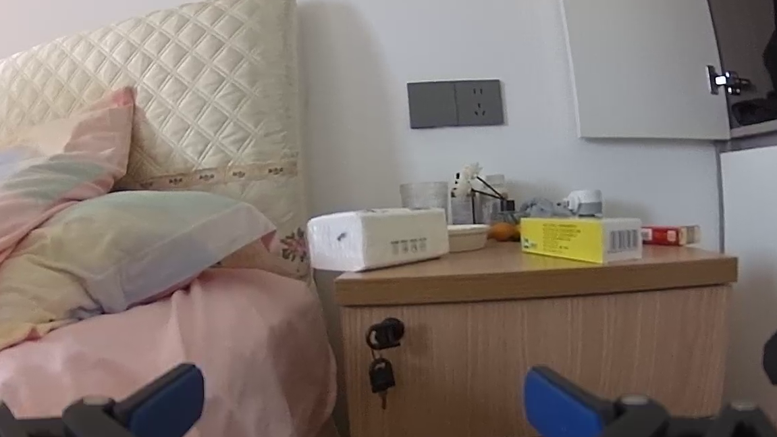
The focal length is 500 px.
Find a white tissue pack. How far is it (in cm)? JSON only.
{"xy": [379, 239], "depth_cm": 50.7}
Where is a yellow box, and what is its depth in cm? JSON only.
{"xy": [581, 239], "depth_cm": 46.0}
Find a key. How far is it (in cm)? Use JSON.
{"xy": [383, 378], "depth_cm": 44.7}
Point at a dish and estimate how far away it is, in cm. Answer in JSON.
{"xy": [468, 236], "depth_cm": 65.2}
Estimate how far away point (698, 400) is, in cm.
42.4
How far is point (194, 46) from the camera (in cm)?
77.2
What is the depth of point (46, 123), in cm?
75.3
